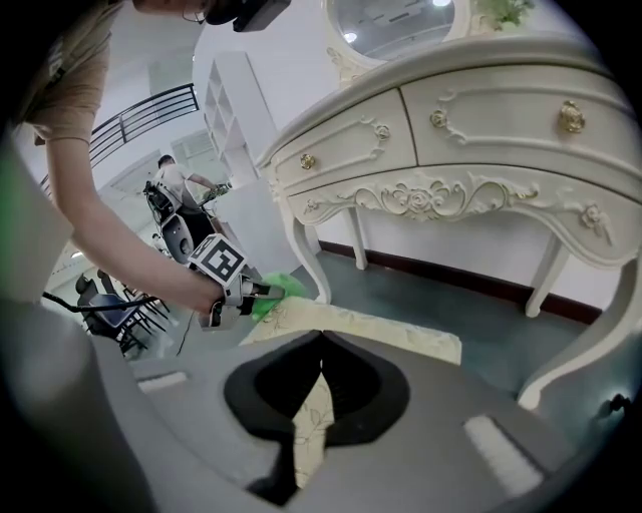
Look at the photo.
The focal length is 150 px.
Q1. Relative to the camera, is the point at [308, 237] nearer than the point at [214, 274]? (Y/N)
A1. N

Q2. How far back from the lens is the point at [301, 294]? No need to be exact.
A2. 367 millimeters

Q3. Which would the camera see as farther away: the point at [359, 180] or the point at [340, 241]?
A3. The point at [340, 241]

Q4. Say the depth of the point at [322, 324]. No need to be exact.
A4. 241 millimeters

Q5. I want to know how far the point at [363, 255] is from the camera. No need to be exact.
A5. 935 millimeters

